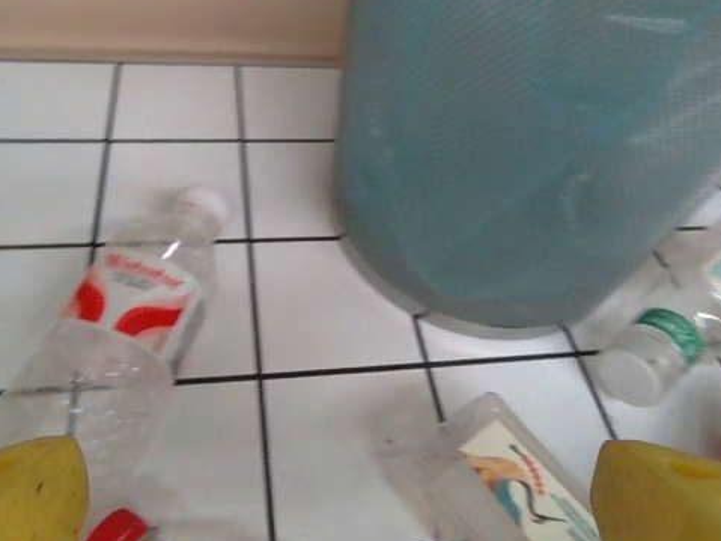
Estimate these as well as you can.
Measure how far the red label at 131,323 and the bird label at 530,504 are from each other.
19.5 centimetres.
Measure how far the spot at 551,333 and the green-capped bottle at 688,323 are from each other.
7.7 centimetres.
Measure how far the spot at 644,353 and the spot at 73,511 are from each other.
31.8 centimetres.
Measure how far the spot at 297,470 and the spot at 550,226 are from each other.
17.6 centimetres.
